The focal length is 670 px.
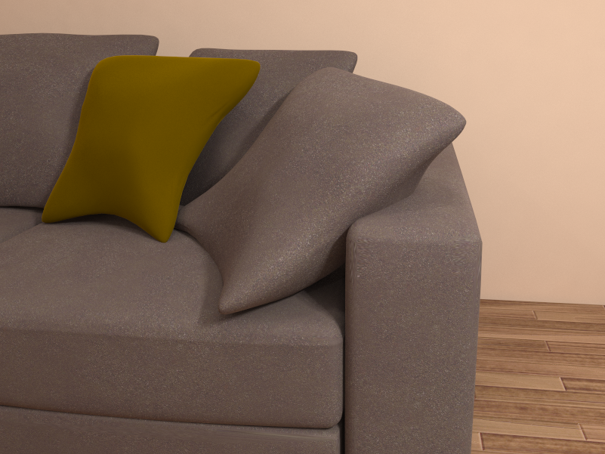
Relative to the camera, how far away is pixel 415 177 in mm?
1447

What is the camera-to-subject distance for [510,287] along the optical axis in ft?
9.11

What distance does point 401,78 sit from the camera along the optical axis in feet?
8.49

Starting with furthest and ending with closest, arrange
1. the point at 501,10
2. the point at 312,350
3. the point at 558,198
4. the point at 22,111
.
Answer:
1. the point at 558,198
2. the point at 501,10
3. the point at 22,111
4. the point at 312,350

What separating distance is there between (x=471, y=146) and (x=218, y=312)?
1.55m

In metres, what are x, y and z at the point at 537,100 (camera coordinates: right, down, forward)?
(0.89, -0.48, 2.54)

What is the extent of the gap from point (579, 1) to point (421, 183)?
1292 millimetres

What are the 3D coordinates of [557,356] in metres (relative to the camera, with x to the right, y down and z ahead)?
(0.88, 0.45, 2.35)

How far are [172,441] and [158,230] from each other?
546mm

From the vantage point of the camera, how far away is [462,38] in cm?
251

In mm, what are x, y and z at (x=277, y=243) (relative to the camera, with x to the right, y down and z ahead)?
(-50, 33, 1343)

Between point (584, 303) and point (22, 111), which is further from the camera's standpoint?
point (584, 303)

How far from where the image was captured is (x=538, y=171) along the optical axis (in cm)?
262

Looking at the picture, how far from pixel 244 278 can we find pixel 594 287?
190cm

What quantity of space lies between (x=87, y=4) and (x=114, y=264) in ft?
4.95

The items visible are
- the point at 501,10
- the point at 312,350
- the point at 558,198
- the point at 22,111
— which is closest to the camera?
the point at 312,350

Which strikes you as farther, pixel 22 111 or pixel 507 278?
pixel 507 278

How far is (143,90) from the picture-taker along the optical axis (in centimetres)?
185

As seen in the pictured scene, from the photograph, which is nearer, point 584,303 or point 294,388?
point 294,388

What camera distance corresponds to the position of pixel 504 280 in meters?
2.77

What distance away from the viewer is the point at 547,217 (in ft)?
8.75

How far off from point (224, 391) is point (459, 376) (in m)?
0.48

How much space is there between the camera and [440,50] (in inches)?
99.9
